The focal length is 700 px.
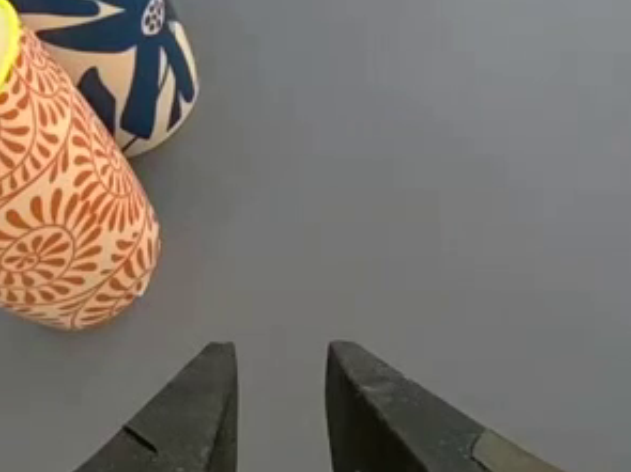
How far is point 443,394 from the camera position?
22.0 cm

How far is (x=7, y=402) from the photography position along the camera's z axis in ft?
0.877

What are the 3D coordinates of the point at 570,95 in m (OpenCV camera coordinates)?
(0.090, -0.050, 0.261)

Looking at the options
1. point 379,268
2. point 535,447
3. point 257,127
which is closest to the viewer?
point 535,447

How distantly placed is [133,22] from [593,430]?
23.1 centimetres

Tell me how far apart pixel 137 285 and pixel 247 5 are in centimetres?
15.4

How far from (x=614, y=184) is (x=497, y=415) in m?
0.087

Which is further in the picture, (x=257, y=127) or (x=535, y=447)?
(x=257, y=127)

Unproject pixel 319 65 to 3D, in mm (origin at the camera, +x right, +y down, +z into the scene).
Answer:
(1, -75, 308)

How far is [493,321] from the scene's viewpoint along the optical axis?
22.7cm

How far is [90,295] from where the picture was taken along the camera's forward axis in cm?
26.7

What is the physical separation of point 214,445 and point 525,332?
0.169 metres

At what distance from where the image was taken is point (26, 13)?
10.14 inches

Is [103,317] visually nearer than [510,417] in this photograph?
No

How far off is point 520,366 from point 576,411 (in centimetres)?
2.0

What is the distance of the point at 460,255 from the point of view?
0.242 m

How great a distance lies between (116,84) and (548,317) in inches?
7.85

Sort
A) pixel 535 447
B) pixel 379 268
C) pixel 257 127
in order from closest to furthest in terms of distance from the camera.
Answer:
1. pixel 535 447
2. pixel 379 268
3. pixel 257 127

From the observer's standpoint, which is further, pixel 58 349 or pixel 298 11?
pixel 298 11

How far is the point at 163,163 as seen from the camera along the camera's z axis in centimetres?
30.8

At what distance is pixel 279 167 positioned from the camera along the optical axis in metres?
0.285

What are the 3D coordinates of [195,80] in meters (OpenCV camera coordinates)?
(-0.058, -0.075, 0.330)

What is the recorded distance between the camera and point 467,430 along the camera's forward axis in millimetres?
75
